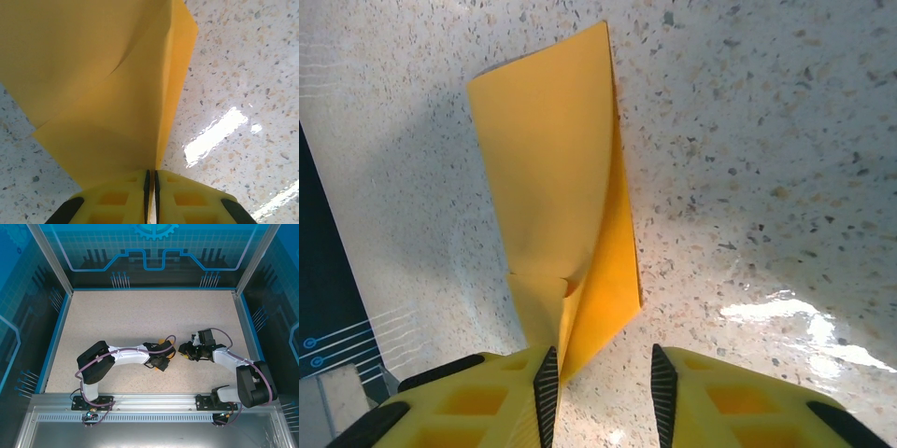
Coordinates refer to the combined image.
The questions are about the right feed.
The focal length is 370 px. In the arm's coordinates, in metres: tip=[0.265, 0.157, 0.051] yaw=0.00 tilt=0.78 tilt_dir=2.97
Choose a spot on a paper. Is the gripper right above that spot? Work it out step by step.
Paper: at (551, 186)
Going straight down, the gripper lands at: (698, 297)
Error right in the image ≈ -0.074 m
Error up in the image ≈ 0.027 m
Image right, in the arm's axes = (cos(yaw), sin(yaw)) = (cos(0.00), sin(0.00)) = (1.000, 0.000)
Image up, in the arm's axes = (-sin(yaw), cos(yaw)) = (0.000, 1.000)
Move = error right × image right + error up × image up = -0.074 × (1.000, 0.000) + 0.027 × (0.000, 1.000) = (-0.074, 0.027) m
Goal = tip + move = (0.265, 0.157) + (-0.074, 0.027) = (0.191, 0.184) m
Length of the move = √((-0.074)² + 0.027²) = 0.079 m
Lined up (within 0.02 m)? 0.079 ≥ 0.02, so no
